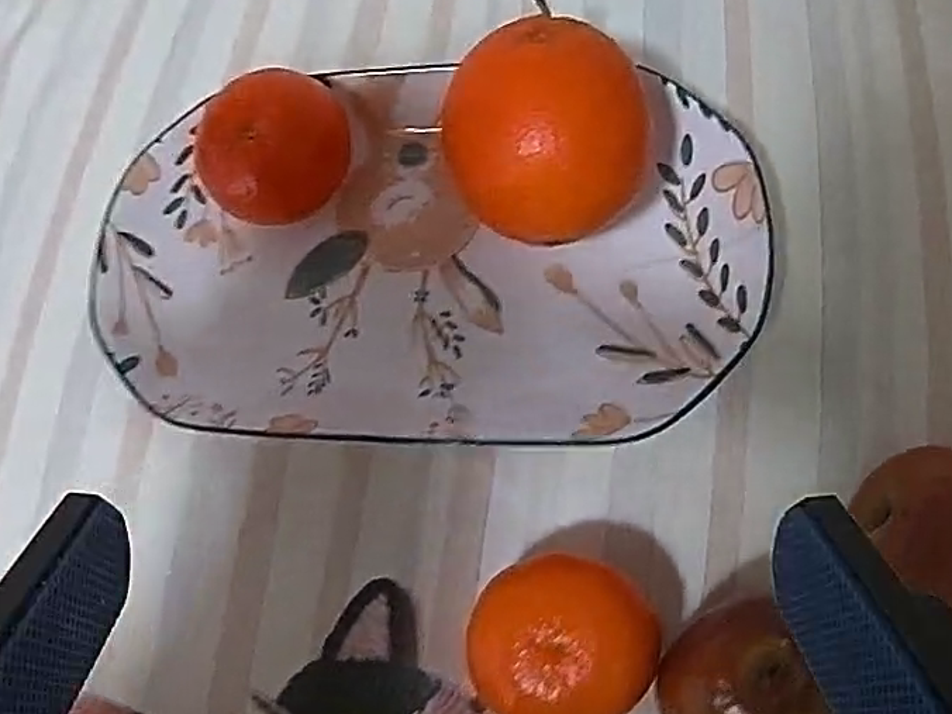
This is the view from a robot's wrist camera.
If the mandarin at (272,148) were turned to face toward the apple at (744,704), which way would it face in the image, left or right?
Answer:
Right.
Is this statement false or true: the larger orange at (549,134) is not to the left of the mandarin at (272,148)?
Answer:
True.
If the image were wrongly displayed as its mirror image, which way would one look from the larger orange at (549,134) to find the apple at (744,704), left or right?
Answer:
Left.
To focus on the mandarin at (272,148) instead of the apple at (744,704), should a photographer set the lens farther or nearer?
Answer:
Farther.
